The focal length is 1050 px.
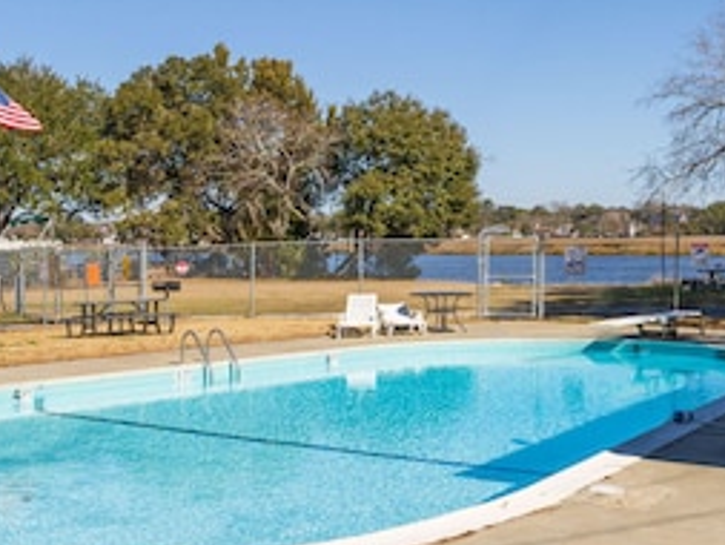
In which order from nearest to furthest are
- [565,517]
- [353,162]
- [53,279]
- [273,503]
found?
[565,517]
[273,503]
[53,279]
[353,162]

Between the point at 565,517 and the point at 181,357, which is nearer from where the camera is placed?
the point at 565,517

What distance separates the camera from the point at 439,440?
504 inches

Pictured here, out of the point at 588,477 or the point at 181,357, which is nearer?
the point at 588,477

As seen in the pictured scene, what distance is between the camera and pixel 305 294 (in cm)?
3140

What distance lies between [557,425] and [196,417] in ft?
15.1

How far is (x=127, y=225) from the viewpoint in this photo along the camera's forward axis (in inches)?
1905

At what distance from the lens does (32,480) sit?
1009 cm

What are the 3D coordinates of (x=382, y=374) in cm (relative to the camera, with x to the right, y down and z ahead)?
(26, 173, 1832)

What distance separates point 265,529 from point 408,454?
3.36m

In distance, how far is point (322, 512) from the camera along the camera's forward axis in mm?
9241

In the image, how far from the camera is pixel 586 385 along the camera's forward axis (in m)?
17.8

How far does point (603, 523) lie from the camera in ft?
23.4

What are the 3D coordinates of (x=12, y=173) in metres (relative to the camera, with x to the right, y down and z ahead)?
(-15.02, -4.28, 43.21)

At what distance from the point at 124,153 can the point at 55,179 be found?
4787mm

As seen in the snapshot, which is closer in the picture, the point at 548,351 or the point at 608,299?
the point at 548,351

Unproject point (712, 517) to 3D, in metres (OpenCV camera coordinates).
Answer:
(2.17, 1.57, 7.35)

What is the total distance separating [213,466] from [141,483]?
0.89 metres

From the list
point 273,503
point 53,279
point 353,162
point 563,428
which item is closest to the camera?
point 273,503

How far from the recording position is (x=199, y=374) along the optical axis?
16176 mm

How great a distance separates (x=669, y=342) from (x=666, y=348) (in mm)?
286

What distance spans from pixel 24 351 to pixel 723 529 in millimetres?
12727

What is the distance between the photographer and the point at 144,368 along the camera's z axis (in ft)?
51.4
